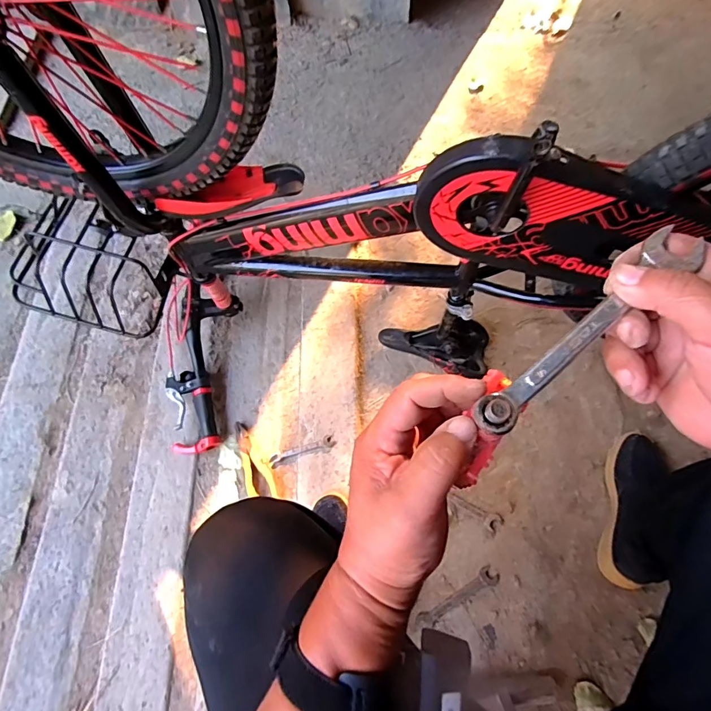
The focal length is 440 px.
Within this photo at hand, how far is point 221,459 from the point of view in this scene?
0.82 metres

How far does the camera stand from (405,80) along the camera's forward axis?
1.25m

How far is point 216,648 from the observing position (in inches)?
11.37

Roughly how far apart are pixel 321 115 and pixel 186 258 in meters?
0.72

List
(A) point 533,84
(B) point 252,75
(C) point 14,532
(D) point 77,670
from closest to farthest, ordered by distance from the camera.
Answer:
(B) point 252,75, (D) point 77,670, (C) point 14,532, (A) point 533,84

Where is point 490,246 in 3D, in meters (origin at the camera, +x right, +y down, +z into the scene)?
(0.156, -0.126, 0.505)

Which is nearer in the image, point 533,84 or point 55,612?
point 55,612

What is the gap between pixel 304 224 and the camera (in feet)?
1.91

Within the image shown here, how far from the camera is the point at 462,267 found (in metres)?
0.64

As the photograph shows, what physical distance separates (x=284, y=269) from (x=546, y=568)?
26.70 inches

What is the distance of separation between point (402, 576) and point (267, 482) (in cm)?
60.3

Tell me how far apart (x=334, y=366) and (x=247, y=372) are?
180 millimetres

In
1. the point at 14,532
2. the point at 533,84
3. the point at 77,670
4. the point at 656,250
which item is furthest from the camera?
the point at 533,84

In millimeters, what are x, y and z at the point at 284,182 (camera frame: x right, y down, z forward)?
(-94, -227, 573)

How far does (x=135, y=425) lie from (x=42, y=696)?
0.43 meters

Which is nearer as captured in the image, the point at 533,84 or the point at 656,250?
the point at 656,250

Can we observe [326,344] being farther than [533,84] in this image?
No

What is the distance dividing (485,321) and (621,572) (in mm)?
531

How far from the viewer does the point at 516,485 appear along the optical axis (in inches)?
31.73

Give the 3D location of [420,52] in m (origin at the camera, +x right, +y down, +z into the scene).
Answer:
(0.196, -0.910, 1.312)

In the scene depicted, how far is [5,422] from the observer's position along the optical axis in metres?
0.85

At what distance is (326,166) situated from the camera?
111.6 centimetres

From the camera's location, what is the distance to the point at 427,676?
0.26m
